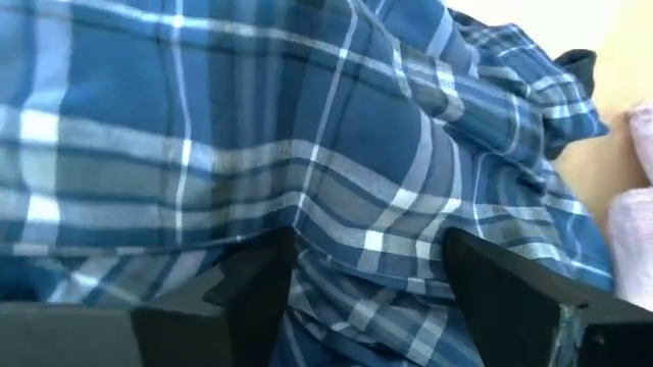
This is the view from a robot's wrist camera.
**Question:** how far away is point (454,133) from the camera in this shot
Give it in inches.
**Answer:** around 4.6 in

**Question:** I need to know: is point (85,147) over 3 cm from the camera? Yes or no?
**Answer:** yes

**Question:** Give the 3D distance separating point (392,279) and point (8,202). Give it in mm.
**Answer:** around 94 mm

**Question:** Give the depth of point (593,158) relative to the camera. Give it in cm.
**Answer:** around 20.9 cm

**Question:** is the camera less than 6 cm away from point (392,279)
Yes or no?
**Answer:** no

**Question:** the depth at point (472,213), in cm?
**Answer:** around 11.3 cm

